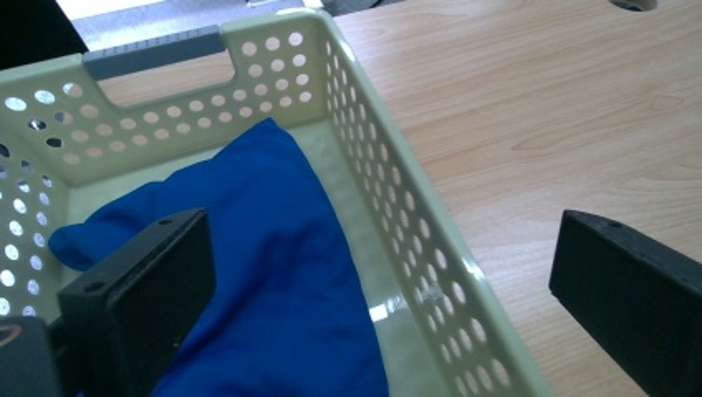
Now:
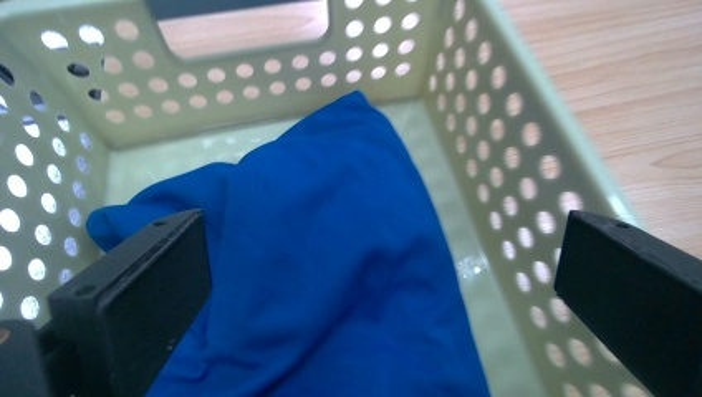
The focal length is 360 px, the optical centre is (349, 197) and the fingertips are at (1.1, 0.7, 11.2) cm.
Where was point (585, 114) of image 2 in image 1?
[460, 116]
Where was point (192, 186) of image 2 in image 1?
[132, 201]
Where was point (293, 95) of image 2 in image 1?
[219, 126]
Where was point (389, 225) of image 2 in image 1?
[288, 215]
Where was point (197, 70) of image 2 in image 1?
[135, 115]
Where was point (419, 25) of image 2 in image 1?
[308, 62]
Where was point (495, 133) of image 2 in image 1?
[373, 134]
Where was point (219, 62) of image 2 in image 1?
[152, 106]
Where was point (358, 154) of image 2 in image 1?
[265, 164]
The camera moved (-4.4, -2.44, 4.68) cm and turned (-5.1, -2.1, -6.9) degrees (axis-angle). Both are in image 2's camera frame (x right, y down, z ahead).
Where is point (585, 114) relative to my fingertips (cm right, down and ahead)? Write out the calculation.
Match in image 1: (460, 116)
Lens distortion: small
With the camera's turn undone = (460, 116) rotated by (5.1, 2.1, 6.9) degrees = (489, 96)
Shift in x = 489 - 585 = -96 px
Pixels from centre = 489 - 349 = 140 px
Depth = (focal length · move right - pixels from centre · move ahead) / shift = (360 · (-4.4) - 140 · 4.68) / (-96) = (-1584 - 655.2) / (-96) = -2239.2 / (-96) = 23.3 cm
Right of the camera ≈ 15.5 cm
Down from the camera ≈ -5.4 cm
Offset = (right, down, depth) - fingertips = (15.5, -5.4, 23.3) - (1.1, 0.7, 11.2) = (14.4, -6.1, 12.1) cm
Would closing now pinch that exact spot? no
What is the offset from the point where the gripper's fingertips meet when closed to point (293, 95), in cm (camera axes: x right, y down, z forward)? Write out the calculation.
Match in image 1: (219, 126)
Lens distortion: small
With the camera's turn undone = (219, 126) rotated by (5.1, 2.1, 6.9) degrees = (242, 79)
Shift in x = 242 - 293 = -51 px
Pixels from centre = 242 - 349 = -107 px
Depth = (focal length · move right - pixels from centre · move ahead) / shift = (360 · (-4.4) - (-107) · 4.68) / (-51) = (-1584 - (-500.76)) / (-51) = -1083.24 / (-51) = 21.2 cm
Right of the camera = (x - centre x) · depth / focal length = (293 - 349) · 21.2 / 360 = -3.3 cm
Down from the camera = (y - centre y) · depth / focal length = (95 - 197) · 21.2 / 360 = -6.0 cm
Offset = (right, down, depth) - fingertips = (-3.3, -6.0, 21.2) - (1.1, 0.7, 11.2) = (-4.4, -6.7, 10.0) cm
Would closing now pinch that exact spot? no
